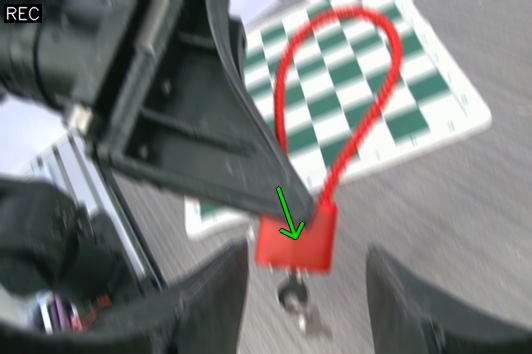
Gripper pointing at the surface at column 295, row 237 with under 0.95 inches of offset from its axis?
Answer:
yes
